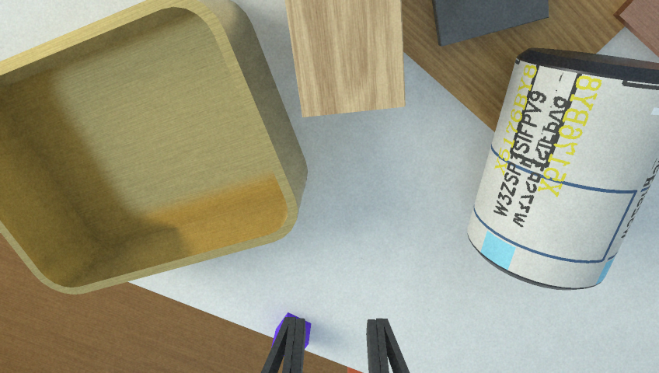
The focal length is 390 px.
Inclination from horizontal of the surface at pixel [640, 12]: 0°
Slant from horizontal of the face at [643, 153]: 15°
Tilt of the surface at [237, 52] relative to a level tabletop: 89°
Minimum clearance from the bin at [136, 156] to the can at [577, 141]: 10.0 centimeters
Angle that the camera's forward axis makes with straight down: 25°
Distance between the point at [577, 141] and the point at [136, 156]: 24.7 centimeters
